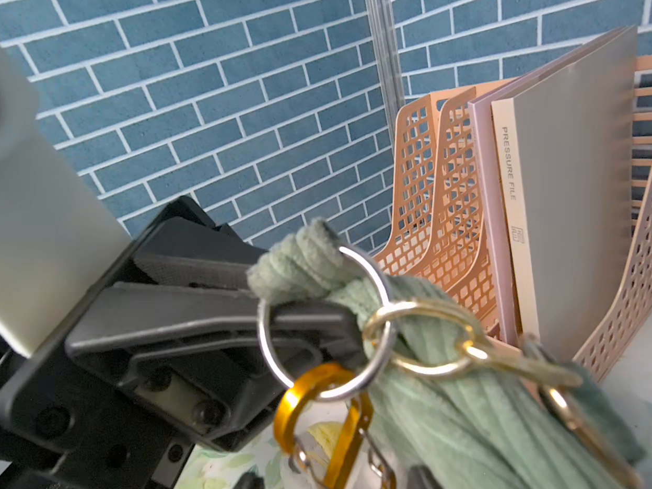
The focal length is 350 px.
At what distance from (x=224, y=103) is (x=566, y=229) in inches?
21.46

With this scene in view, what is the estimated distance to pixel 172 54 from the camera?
0.582m

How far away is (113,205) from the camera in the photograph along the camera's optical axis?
23.14 inches

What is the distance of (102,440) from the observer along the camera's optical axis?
0.336 ft

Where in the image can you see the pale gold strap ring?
(428, 337)

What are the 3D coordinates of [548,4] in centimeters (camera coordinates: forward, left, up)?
(48.7, -28.7, 28.6)

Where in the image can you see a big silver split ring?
(269, 348)

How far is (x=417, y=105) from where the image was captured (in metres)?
0.578

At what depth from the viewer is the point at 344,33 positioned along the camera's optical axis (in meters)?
0.711

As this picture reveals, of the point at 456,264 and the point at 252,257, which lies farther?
the point at 456,264

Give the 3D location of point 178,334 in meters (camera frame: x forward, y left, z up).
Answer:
(0.091, 0.039, -0.022)

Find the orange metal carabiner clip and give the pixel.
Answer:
[298, 400]

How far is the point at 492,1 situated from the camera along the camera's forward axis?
546mm

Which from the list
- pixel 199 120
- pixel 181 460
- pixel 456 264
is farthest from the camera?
pixel 199 120

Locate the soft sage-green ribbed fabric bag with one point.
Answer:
[499,462]

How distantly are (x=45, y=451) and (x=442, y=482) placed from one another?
0.109m

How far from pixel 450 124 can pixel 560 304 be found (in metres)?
0.288

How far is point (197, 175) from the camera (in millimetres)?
642

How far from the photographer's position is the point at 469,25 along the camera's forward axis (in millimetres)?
594

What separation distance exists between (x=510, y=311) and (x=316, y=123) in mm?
524

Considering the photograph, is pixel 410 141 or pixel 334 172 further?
pixel 334 172
